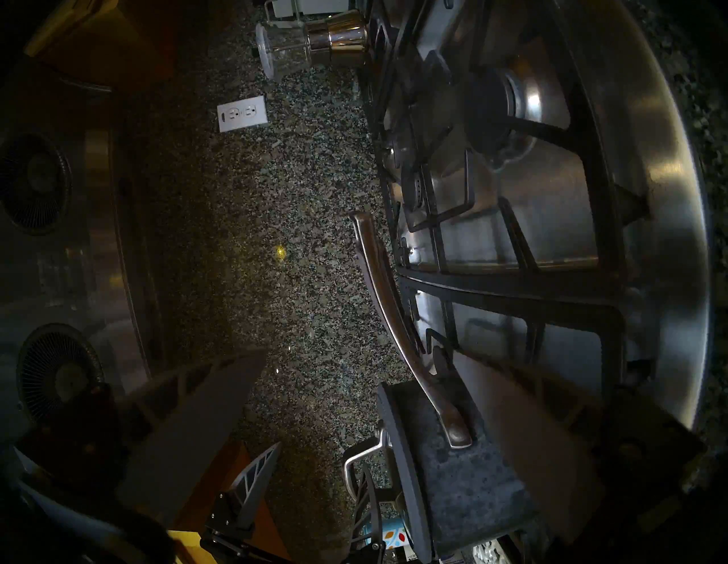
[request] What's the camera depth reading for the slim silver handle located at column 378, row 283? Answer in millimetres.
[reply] 171
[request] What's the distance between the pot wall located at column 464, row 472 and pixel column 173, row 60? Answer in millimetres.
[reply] 931
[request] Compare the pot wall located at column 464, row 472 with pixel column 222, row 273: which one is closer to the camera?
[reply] pot wall located at column 464, row 472
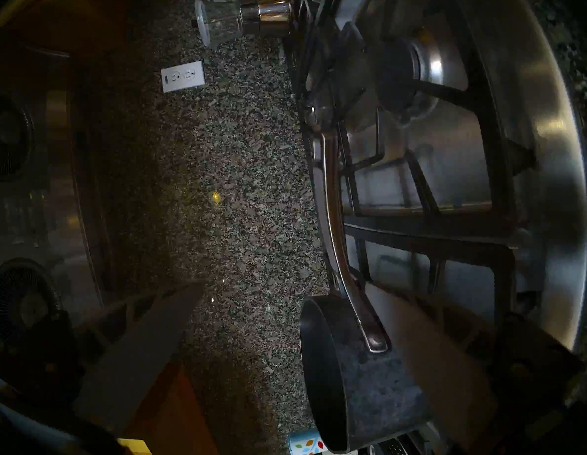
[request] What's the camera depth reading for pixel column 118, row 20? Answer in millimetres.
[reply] 486
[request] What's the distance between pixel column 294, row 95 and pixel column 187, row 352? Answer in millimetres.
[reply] 755
